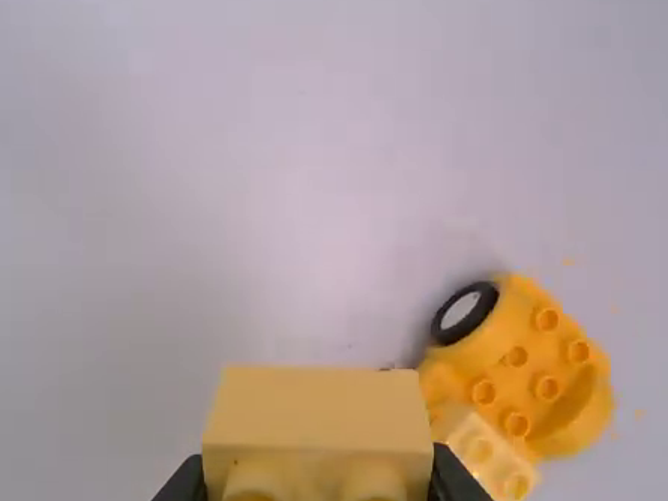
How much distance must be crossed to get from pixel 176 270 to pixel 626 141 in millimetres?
173

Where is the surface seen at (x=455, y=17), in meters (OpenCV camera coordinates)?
(0.043, -0.082, 0.211)

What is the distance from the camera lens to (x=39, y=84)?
180 mm

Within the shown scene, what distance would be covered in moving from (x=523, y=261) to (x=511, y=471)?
0.078m

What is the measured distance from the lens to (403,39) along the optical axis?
0.207 m

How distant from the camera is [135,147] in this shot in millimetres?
187

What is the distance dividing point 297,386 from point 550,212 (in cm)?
15.9

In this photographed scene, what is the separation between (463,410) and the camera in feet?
0.578

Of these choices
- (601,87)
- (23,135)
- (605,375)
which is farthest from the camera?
(601,87)

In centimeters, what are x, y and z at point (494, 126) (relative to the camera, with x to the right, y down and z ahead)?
(5.8, -4.4, 21.5)

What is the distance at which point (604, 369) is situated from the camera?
20.1cm

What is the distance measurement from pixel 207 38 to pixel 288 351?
107 millimetres

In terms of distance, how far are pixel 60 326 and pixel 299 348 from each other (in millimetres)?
78

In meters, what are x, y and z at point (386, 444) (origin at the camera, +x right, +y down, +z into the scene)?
(0.007, 0.027, 0.080)

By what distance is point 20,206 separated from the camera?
0.588ft

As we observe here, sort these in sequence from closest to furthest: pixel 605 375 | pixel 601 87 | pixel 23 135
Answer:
pixel 23 135, pixel 605 375, pixel 601 87

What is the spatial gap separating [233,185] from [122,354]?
0.066 metres

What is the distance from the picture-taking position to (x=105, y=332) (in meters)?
0.185

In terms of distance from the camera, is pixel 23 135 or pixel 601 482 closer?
pixel 23 135

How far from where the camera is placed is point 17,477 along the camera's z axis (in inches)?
7.05

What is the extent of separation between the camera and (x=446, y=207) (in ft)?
0.691

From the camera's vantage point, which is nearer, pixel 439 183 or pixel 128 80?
pixel 128 80

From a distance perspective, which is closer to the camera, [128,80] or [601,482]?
[128,80]
